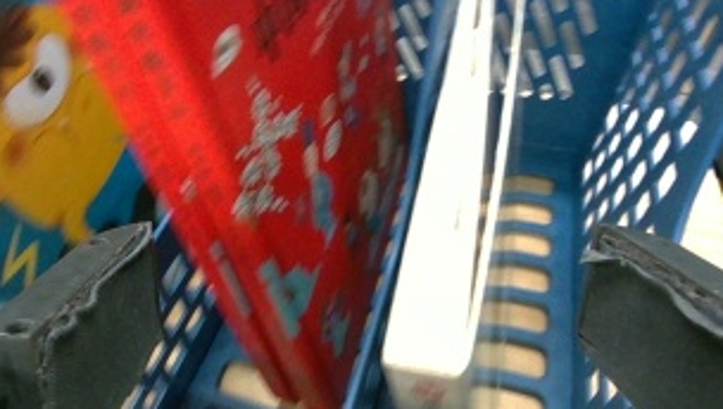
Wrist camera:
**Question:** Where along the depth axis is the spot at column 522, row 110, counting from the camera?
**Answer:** 30.3 cm

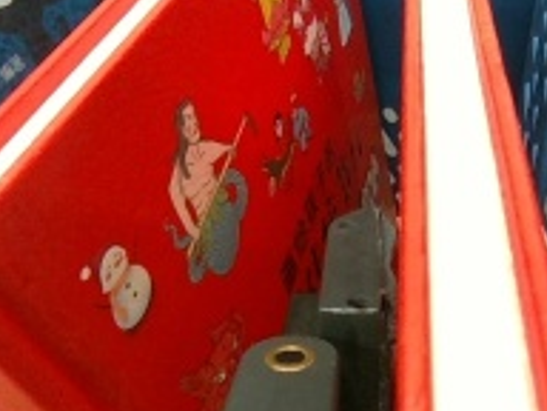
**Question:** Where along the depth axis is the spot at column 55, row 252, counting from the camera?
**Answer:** 8.2 cm

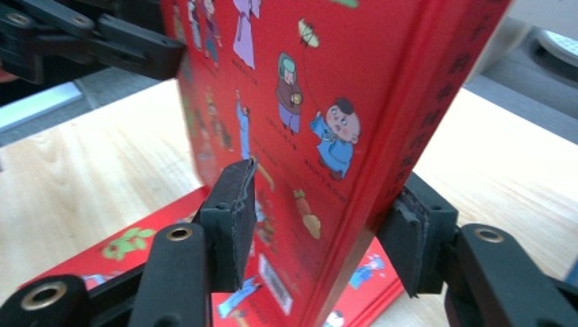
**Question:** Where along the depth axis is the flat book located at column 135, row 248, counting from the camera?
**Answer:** 23.2 cm

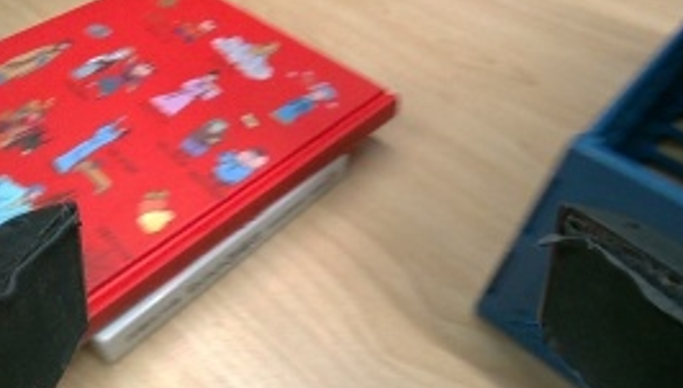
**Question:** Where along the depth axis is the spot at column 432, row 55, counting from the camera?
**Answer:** 33.0 cm

